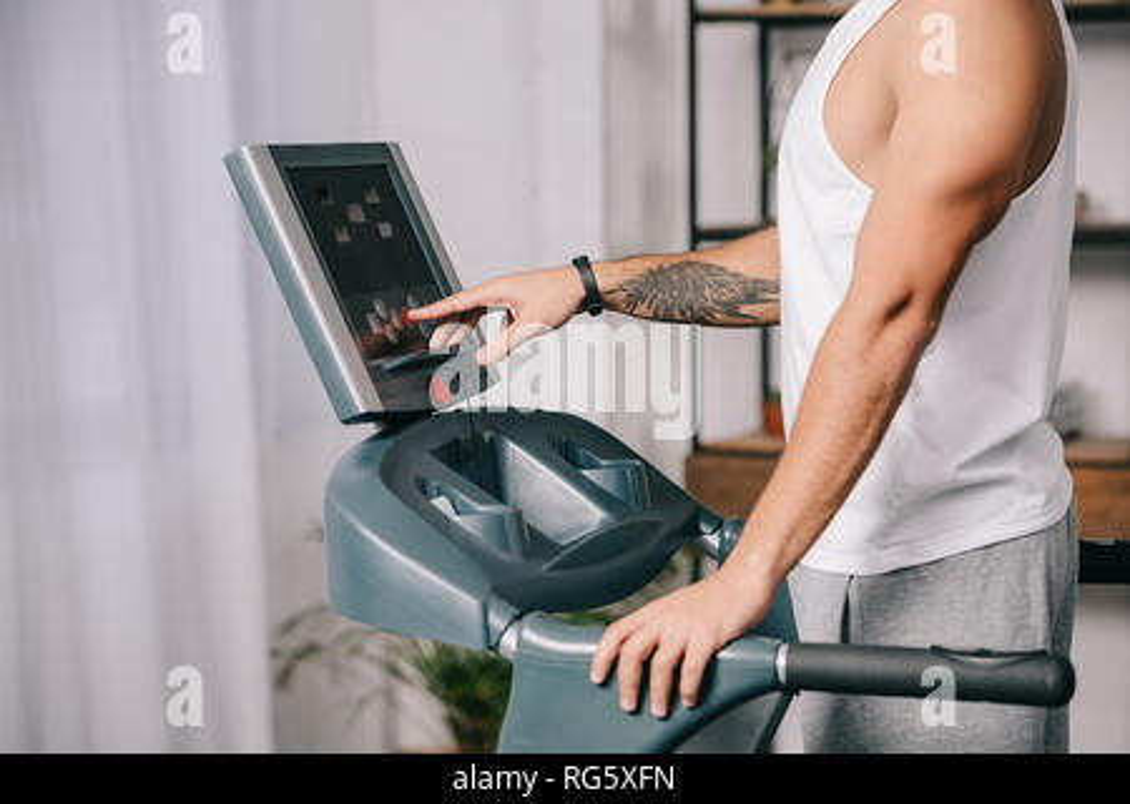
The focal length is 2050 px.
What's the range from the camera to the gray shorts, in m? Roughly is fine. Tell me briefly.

The camera depth at the gray shorts is 1.8 meters.

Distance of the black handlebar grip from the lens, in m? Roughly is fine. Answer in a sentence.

The image puts the black handlebar grip at a depth of 1.5 meters.

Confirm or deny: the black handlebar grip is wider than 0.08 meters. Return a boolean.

false

